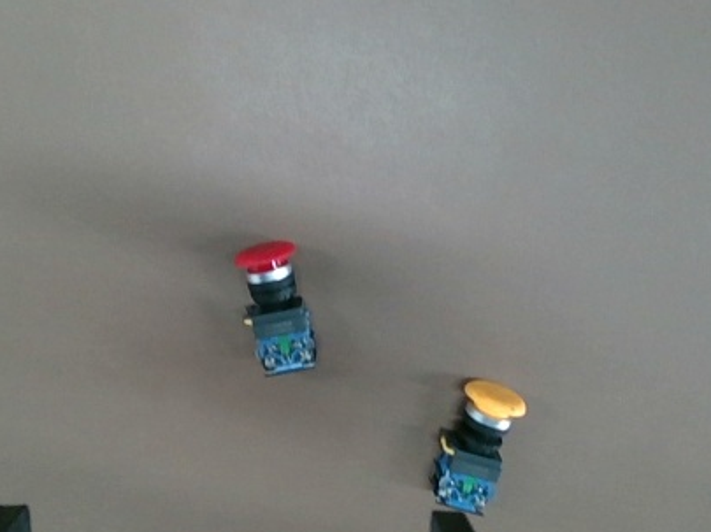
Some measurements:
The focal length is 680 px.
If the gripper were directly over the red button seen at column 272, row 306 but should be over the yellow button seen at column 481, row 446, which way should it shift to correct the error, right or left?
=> right
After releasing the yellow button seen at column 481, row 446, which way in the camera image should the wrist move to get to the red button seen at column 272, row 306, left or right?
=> left
